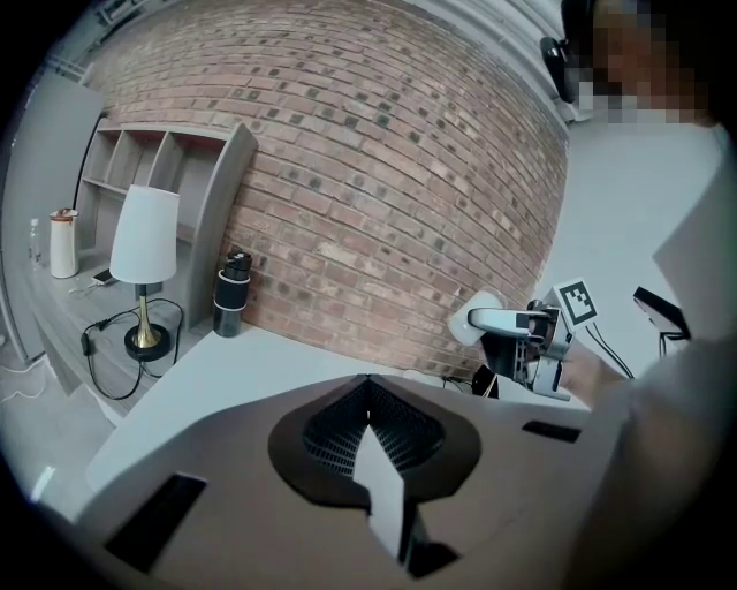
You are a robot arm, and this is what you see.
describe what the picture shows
A fisheye view of a white table against a brick wall, with grey shelving and household items on a desk at the left, a hand-held gripper with a square marker at the right, and part of a person with a blurred face at the upper right.
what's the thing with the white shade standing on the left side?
It's a table lamp with a gold stem and a round black base.
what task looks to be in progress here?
Someone seems to be using a hand-held gripper to grab or move a white, cup-like object.
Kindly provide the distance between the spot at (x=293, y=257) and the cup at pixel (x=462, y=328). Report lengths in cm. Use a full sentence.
The real-world distance between the spot at (x=293, y=257) and the cup at pixel (x=462, y=328) is approximately 49.2 centimeters.
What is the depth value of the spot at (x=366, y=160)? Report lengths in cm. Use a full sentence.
The spot at (x=366, y=160) lies at roughly 46.5 centimeters from the camera.
